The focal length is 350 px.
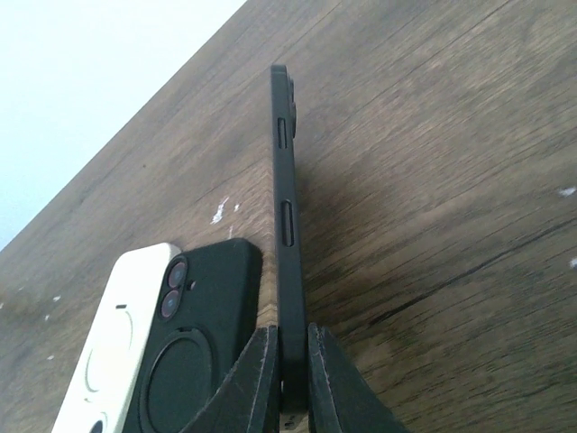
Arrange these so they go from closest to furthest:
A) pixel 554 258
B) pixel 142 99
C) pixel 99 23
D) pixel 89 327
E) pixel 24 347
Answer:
pixel 554 258 → pixel 89 327 → pixel 24 347 → pixel 99 23 → pixel 142 99

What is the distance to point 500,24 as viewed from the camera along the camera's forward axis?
0.16m

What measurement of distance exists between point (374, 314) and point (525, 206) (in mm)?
66

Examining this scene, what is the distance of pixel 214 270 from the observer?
19.4cm

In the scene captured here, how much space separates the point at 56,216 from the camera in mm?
490

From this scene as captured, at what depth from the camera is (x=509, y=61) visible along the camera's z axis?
0.15m

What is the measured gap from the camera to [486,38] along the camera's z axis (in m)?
0.16

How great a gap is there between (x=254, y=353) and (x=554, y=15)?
0.18m

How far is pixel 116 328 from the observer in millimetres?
229

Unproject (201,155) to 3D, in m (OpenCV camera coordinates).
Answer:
(-0.076, -0.053, 0.294)

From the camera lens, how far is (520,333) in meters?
0.11

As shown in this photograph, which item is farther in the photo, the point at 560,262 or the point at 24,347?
the point at 24,347

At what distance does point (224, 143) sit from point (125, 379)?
175mm

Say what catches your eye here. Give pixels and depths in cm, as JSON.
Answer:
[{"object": "cream case", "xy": [135, 289], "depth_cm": 23.8}, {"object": "black case", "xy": [209, 302], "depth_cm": 18.4}]

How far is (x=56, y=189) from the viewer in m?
0.54

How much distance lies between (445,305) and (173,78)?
428 millimetres

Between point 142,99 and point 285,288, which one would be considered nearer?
point 285,288

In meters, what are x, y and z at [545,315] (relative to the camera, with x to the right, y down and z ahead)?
(0.076, 0.029, 0.105)
